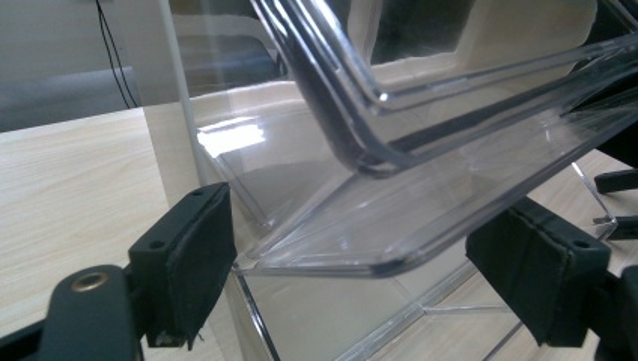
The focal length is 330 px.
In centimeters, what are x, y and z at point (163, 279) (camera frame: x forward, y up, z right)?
(6.5, -2.0, -3.1)

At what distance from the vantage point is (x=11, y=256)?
240 mm

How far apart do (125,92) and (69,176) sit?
1255mm

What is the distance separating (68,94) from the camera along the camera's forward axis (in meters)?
1.310

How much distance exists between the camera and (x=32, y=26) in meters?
1.160

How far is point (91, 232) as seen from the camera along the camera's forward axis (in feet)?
0.865

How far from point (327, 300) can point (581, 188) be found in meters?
0.354

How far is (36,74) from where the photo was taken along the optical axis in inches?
48.85

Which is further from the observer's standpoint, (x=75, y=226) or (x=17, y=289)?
(x=75, y=226)

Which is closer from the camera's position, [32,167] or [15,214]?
[15,214]

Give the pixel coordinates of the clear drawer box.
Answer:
(391, 151)

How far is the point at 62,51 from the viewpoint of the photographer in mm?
1242

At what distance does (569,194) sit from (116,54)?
5.145ft

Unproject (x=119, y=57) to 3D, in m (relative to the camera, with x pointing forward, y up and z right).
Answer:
(1.343, 0.510, -0.827)

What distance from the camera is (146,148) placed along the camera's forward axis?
1.141 feet

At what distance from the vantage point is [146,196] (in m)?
0.299

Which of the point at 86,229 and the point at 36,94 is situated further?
the point at 36,94

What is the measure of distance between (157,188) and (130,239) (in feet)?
0.198
